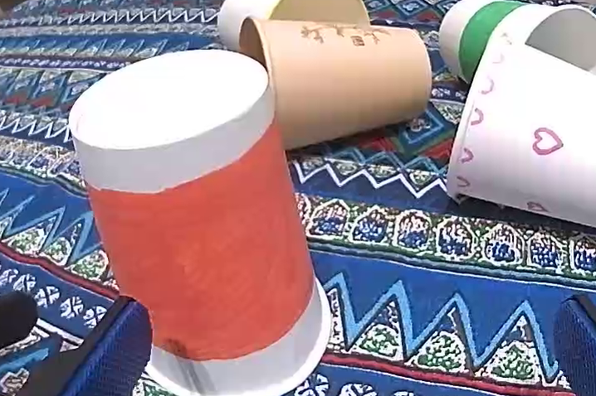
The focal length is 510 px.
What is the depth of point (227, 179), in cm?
11.3
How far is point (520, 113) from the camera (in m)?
0.176
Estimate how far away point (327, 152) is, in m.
0.261
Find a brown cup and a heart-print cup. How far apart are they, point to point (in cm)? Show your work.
Brown cup: pixel (339, 77), depth ≈ 23.1 cm
Heart-print cup: pixel (556, 141), depth ≈ 17.3 cm
Gap across the image ≈ 8.4 cm
Depth gap = 23.1 - 17.3 = 5.8 cm
Straight-line distance = √(gap across the image² + depth gap²) = √(8.4² + 5.8²) = 10.2 cm
